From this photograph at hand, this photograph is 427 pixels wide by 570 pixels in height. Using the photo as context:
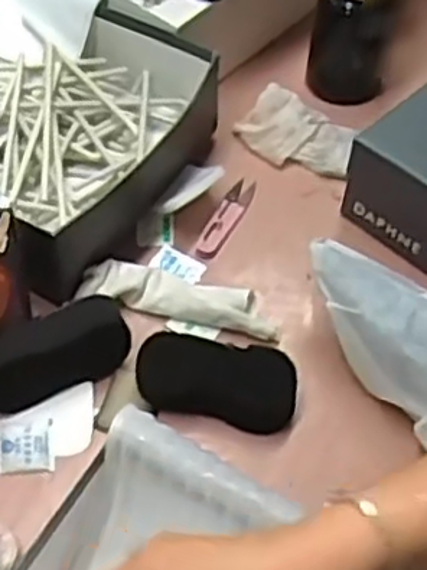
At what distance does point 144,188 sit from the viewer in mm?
844

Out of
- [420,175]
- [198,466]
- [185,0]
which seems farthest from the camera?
[185,0]

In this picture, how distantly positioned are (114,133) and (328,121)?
21.7 cm

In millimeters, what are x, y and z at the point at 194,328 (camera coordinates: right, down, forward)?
(-17, 37, 751)

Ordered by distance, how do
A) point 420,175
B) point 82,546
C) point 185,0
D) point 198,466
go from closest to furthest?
point 198,466 < point 82,546 < point 420,175 < point 185,0

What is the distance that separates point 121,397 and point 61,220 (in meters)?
0.177

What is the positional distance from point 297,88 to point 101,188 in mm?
241

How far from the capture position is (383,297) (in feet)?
2.235

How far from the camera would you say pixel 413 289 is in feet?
2.293

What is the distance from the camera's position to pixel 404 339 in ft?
2.183

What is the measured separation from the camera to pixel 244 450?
2.273ft

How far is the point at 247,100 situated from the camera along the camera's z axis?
0.915 meters

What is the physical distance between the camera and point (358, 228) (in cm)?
82.4

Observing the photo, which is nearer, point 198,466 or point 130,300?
point 198,466

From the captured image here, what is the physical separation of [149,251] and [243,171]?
136 mm

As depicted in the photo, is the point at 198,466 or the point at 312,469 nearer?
the point at 198,466

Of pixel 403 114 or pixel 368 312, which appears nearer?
pixel 368 312

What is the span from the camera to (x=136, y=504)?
63.4 centimetres

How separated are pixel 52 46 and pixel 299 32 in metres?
0.297

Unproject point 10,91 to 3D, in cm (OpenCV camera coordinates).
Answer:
(-19.5, -18.6, 84.0)

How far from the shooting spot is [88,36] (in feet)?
2.811

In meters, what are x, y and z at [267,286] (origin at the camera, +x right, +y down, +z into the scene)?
(0.047, 0.001, 0.783)

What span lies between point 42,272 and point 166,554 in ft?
1.202
